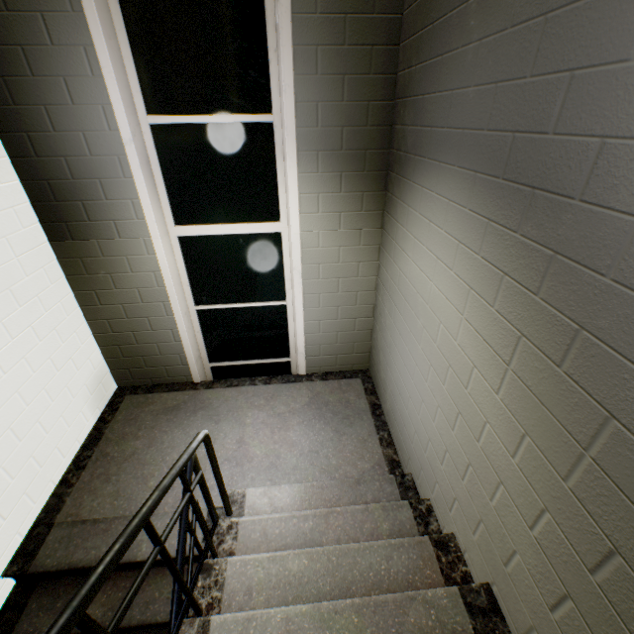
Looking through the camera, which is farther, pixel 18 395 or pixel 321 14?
pixel 18 395

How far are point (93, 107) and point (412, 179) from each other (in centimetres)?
239

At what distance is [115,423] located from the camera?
328 cm

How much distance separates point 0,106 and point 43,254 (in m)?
1.08

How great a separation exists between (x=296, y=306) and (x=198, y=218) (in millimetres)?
1271

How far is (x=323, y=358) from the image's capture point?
378cm

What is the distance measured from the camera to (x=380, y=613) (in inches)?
57.7

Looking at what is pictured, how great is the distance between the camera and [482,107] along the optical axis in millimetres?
1391

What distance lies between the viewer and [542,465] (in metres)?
1.17

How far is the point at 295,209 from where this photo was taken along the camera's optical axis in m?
2.82

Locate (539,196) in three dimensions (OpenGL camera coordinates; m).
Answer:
(0.78, 0.42, -1.11)

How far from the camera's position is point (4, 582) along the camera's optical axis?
7.26 feet

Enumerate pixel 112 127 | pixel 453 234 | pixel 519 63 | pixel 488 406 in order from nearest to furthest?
pixel 519 63 < pixel 488 406 < pixel 453 234 < pixel 112 127

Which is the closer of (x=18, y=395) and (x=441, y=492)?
(x=441, y=492)

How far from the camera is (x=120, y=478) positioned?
277 cm

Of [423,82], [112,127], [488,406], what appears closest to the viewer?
[488,406]

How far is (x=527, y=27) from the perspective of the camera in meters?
1.12

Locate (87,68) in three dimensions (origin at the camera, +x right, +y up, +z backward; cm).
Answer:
(-160, 174, -222)

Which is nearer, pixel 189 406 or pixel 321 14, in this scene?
pixel 321 14

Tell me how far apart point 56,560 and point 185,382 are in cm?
181

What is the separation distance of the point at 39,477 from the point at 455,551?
10.2 feet

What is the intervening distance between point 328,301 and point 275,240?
2.73 feet

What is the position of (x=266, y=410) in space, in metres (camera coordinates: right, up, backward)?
(-0.54, -1.00, -3.39)
